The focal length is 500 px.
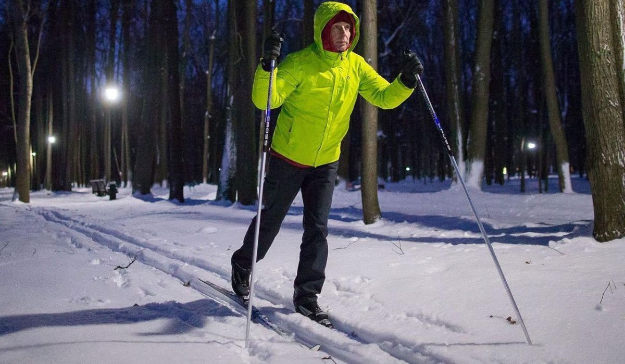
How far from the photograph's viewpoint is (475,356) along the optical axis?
8.82 feet

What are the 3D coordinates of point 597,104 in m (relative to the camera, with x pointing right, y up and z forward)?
(3.00, 0.82, 5.23)

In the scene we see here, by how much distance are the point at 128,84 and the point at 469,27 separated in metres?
21.2

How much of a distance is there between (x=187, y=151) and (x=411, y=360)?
45.5m

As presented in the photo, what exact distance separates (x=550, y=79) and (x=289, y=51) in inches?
702

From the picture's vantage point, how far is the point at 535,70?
23906 mm

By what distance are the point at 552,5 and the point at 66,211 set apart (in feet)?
81.9

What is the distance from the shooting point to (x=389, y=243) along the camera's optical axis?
6.61m

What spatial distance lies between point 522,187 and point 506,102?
50.3ft

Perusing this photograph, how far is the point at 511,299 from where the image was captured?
9.55 feet

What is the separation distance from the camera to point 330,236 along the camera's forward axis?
7430 mm

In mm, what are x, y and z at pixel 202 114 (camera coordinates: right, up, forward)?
(-9284, 5690, 42094)

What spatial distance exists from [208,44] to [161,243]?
24.9m

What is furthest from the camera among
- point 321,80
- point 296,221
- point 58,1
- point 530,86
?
point 530,86

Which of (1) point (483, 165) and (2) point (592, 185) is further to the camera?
(1) point (483, 165)

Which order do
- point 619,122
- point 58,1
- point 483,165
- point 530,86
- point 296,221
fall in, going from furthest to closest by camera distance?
point 530,86 > point 58,1 > point 483,165 > point 296,221 > point 619,122

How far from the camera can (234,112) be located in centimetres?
1321

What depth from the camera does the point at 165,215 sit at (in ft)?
36.5

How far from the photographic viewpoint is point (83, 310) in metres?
3.54

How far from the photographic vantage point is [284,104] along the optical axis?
3.53 metres

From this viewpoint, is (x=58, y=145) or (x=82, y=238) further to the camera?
(x=58, y=145)

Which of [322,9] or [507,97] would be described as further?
[507,97]

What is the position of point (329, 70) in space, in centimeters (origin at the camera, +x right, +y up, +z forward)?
(12, 78, 346)
